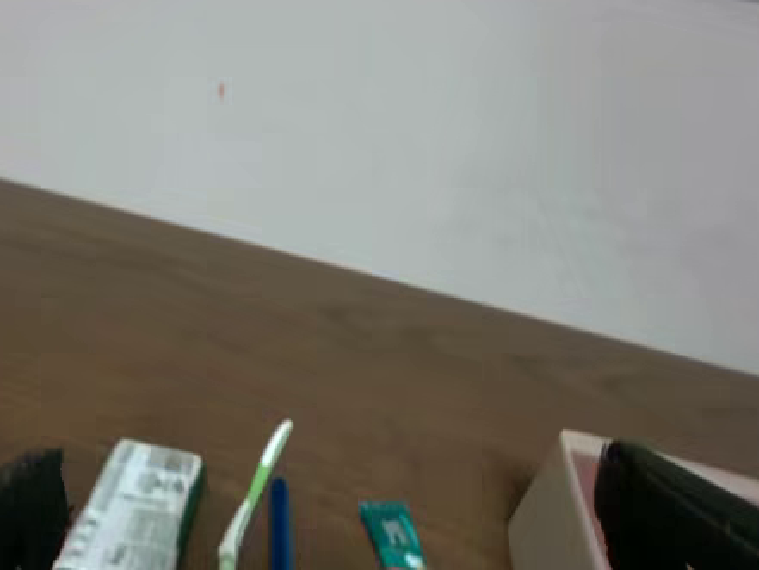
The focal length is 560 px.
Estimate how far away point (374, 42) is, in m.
0.55
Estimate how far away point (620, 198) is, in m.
0.58
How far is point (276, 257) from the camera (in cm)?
65.7
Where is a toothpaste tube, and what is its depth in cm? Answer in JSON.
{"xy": [388, 520], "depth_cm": 35.1}
